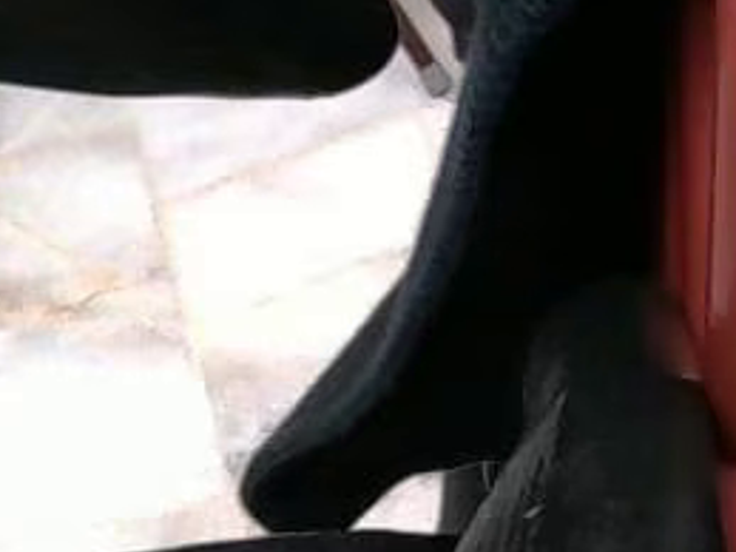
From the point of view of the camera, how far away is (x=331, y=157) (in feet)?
3.71

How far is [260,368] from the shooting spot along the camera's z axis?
100.2 centimetres

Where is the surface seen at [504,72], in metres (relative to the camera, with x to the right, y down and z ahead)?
(0.010, -0.015, 0.087)

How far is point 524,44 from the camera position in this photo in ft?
0.28

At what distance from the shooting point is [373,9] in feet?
0.52

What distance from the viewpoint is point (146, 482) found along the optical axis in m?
0.95

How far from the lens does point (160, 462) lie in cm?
96.1

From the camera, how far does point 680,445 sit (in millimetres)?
64

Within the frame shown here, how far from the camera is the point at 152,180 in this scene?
1.14 m

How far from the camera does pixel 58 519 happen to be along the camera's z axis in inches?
37.11
